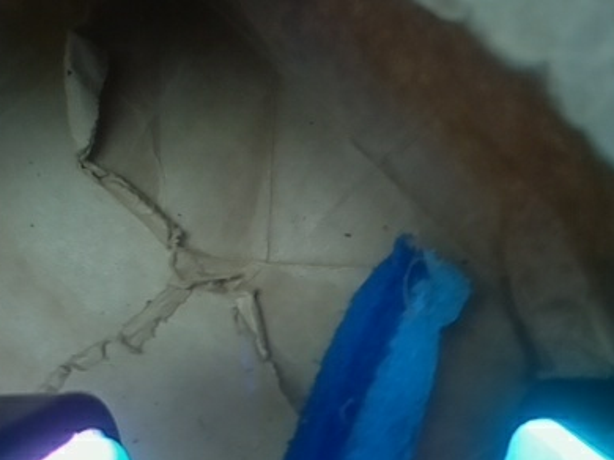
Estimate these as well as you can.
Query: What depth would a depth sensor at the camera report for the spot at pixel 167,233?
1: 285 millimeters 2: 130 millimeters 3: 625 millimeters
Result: 2
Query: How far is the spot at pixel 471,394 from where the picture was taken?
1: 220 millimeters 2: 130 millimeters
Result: 2
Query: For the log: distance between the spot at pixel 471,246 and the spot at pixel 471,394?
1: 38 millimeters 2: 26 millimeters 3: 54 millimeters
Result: 1
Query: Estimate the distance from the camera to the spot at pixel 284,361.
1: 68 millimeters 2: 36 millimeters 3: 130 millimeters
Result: 3
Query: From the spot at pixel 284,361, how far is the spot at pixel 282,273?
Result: 22 millimeters
